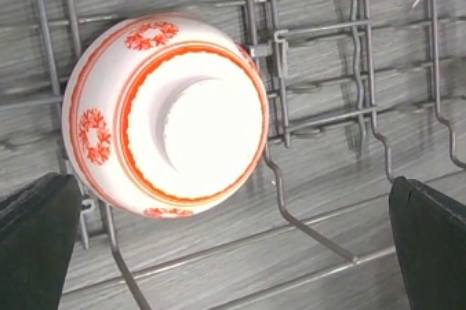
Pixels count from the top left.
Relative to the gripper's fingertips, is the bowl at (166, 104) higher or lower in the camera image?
Higher.
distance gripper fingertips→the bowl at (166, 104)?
Approx. 10 cm.
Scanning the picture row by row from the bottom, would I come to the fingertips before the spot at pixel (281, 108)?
Yes.
